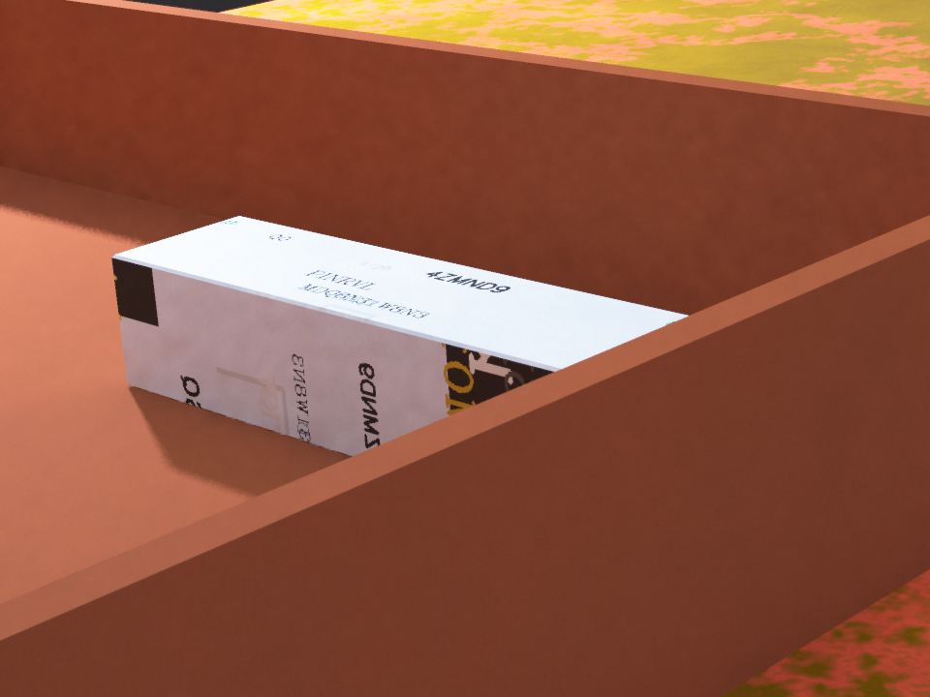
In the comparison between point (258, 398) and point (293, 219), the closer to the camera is point (258, 398).
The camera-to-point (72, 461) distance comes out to 546 millimetres.
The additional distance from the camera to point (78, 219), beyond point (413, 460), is 430 millimetres.
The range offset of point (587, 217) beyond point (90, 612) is 331 millimetres.
